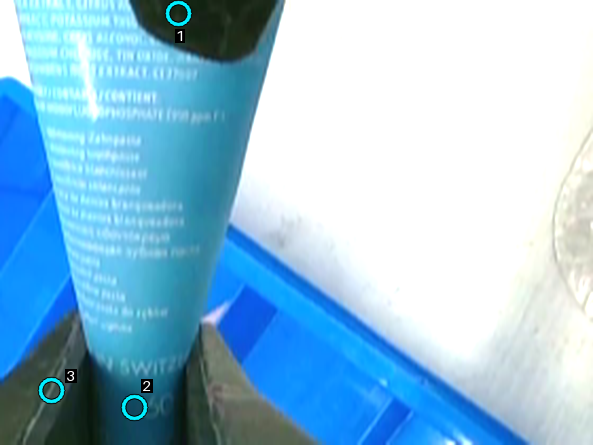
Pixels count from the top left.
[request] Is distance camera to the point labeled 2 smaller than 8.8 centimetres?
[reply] no
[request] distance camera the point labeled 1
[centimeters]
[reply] 8.4 centimetres
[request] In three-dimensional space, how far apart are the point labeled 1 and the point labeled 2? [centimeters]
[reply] 6.0 centimetres
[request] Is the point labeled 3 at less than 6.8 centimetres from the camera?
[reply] no
